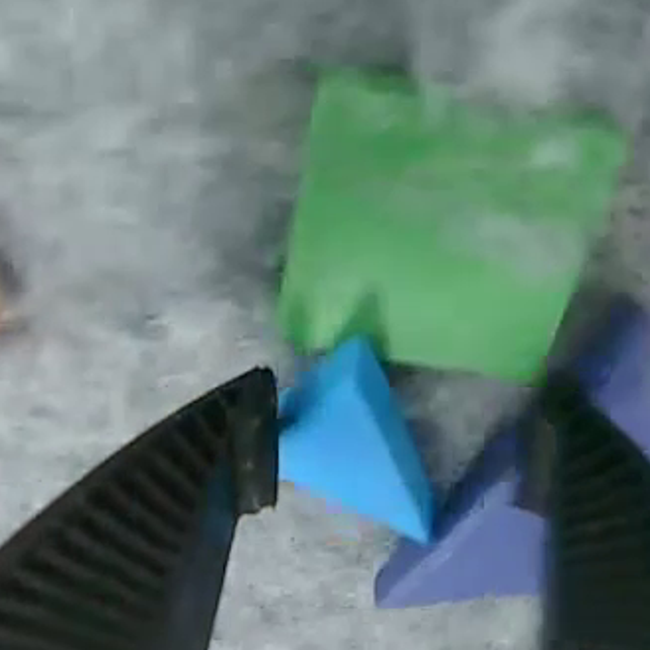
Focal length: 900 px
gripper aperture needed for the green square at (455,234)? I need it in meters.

Approximately 0.038 meters.

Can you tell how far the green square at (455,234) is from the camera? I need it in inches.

4.5 inches or so.

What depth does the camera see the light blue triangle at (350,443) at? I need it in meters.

0.123 meters.

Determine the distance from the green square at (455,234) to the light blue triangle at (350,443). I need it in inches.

About 1.3 inches, straight-line.

